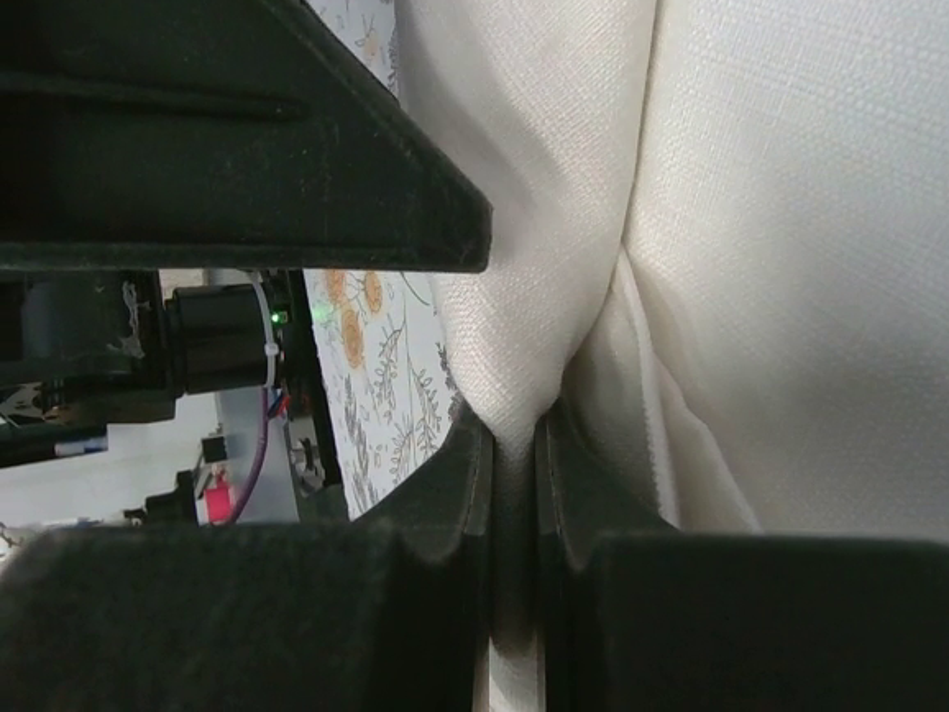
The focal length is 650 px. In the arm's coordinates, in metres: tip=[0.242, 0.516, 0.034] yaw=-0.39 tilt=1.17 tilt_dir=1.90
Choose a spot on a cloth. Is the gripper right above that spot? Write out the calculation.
Cloth: pixel (752, 145)
Where the gripper would land: (560, 402)
Offset right in the picture ≈ 0.055 m
Offset up in the picture ≈ 0.053 m
Picture right, in the arm's axes = (cos(yaw), sin(yaw)) = (cos(-0.39), sin(-0.39)) = (0.925, -0.380)
Picture up, in the arm's axes = (-sin(yaw), cos(yaw)) = (0.380, 0.925)
Move = offset right · picture right + offset up · picture up = 0.055 · (0.925, -0.380) + 0.053 · (0.380, 0.925) = (0.071, 0.028) m
Target = tip + move = (0.242, 0.516) + (0.071, 0.028) = (0.313, 0.544) m
Distance to move = √(0.071² + 0.028²) = 0.076 m
Lined up (within 0.02 m)? 0.076 ≥ 0.02, so no
